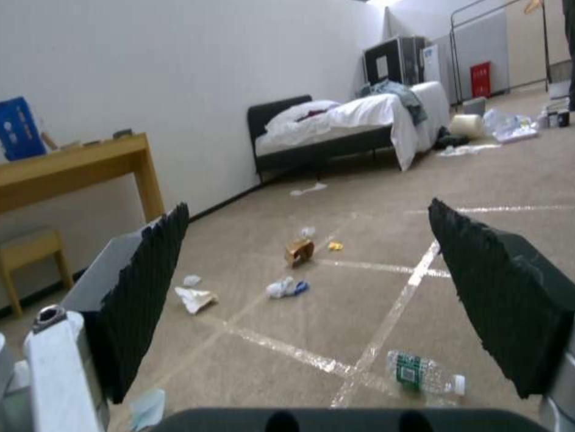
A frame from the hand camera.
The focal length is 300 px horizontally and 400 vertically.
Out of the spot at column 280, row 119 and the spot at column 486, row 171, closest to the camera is the spot at column 486, row 171.
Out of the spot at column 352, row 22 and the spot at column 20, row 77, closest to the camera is the spot at column 20, row 77.
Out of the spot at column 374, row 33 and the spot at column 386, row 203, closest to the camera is the spot at column 386, row 203.
